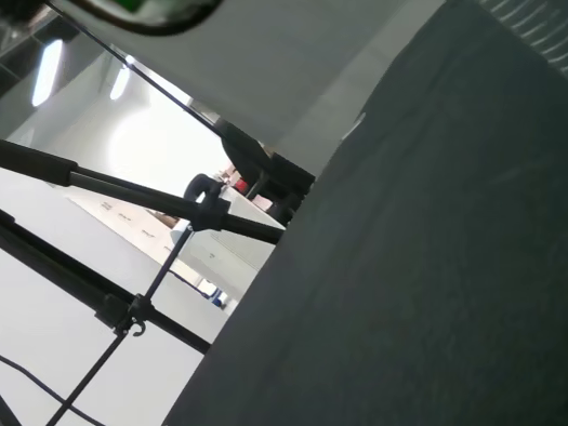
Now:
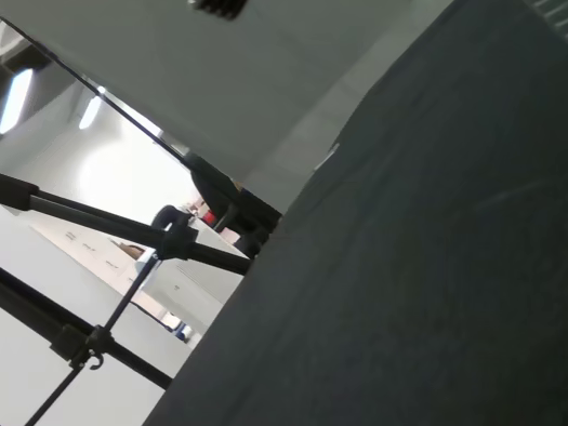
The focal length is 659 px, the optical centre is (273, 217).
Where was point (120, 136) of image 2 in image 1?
[150, 105]
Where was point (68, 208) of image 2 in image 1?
[106, 183]
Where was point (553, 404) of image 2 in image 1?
[542, 366]
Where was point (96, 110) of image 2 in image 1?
[126, 80]
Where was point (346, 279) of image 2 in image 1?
[371, 251]
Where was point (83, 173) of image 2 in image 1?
[114, 143]
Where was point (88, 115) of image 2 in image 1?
[118, 84]
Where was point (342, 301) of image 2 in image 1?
[366, 271]
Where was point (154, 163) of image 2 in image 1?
[184, 131]
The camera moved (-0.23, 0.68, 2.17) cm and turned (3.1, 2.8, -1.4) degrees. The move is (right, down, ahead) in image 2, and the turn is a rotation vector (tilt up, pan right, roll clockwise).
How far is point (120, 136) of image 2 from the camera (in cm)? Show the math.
Match in image 1: (150, 105)
Lens distortion: small
Corrected for the turn = (150, 105) rotated by (-3.1, -2.8, 1.4) degrees = (120, 137)
Disparity in y = 137 - 136 = 1 px, too small to triangulate
Depth by eye ≈ 699.1 cm
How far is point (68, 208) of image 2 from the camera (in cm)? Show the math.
Match in image 1: (106, 183)
Lens distortion: small
Corrected for the turn = (106, 183) rotated by (-3.1, -2.8, 1.4) degrees = (72, 214)
Disparity in y = 214 - 208 = 6 px, too small to triangulate
Depth by eye ≈ 69.6 cm
